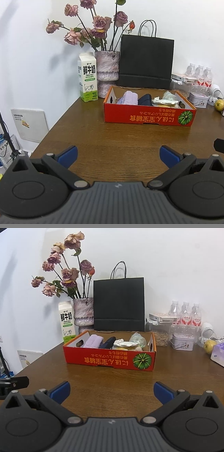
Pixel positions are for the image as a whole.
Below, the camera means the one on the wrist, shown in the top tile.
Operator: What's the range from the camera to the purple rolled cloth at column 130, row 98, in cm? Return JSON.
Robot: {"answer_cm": 46.4}
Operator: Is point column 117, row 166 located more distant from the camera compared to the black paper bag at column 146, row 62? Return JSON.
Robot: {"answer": false}
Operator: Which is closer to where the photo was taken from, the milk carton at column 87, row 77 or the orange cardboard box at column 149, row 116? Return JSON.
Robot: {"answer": "orange cardboard box"}
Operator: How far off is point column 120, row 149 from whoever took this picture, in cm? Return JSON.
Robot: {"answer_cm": 31.8}
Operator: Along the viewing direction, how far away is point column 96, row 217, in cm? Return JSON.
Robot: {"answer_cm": 3.7}
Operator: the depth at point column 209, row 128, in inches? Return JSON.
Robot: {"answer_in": 15.4}
